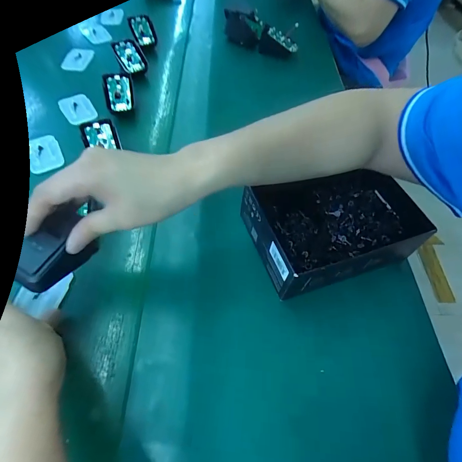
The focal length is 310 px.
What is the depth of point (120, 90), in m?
0.46
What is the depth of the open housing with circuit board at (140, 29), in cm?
57.4
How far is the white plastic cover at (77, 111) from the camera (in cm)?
47.3
